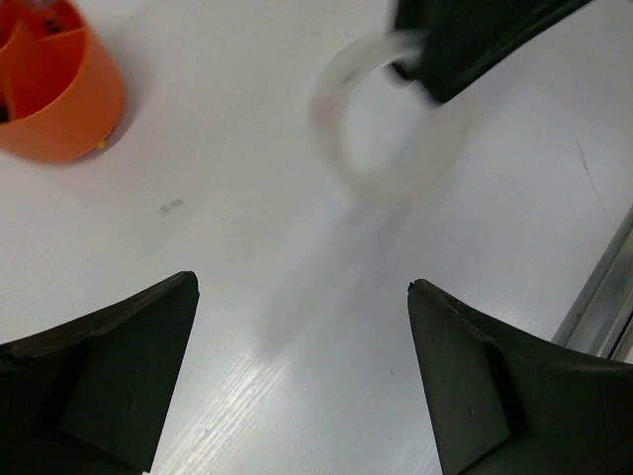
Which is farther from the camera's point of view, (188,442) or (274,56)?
(274,56)

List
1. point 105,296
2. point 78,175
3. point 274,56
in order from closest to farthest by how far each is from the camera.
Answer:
1. point 105,296
2. point 78,175
3. point 274,56

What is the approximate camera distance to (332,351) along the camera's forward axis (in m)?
0.371

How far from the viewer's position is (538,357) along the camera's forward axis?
7.2cm

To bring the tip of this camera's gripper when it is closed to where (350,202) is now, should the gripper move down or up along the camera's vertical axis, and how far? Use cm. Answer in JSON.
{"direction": "up", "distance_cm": 5.7}

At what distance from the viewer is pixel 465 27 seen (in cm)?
10.4

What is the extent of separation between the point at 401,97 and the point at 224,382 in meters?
0.354

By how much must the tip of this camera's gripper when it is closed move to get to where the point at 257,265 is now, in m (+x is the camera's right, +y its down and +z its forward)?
(-0.053, 0.008, 0.238)

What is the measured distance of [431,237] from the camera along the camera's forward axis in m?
0.401

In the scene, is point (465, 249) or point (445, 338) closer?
point (445, 338)

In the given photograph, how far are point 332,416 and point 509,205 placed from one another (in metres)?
0.282

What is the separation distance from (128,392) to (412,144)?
0.389 m

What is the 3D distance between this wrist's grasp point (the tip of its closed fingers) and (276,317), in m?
0.237

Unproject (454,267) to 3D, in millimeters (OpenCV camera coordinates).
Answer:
(140, 27, 395)

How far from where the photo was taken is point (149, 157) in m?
0.410

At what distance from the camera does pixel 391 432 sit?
35.6 cm

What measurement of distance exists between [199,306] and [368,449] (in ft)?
0.678

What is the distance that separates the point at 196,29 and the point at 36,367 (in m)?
0.479

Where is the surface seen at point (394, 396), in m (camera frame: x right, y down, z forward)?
(0.073, 0.146, 0.364)

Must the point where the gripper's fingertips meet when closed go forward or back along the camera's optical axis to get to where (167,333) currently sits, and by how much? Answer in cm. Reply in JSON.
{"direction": "back", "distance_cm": 2.8}

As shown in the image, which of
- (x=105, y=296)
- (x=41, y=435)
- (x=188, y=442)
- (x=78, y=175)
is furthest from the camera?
(x=78, y=175)

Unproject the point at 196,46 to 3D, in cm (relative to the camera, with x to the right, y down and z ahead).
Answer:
(-13.9, -22.5, 44.5)

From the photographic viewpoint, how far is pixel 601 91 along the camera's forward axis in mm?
450

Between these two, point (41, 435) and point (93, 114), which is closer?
point (41, 435)

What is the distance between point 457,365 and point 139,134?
41.8 cm

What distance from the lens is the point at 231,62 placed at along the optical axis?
1.446 feet

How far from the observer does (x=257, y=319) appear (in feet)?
1.232
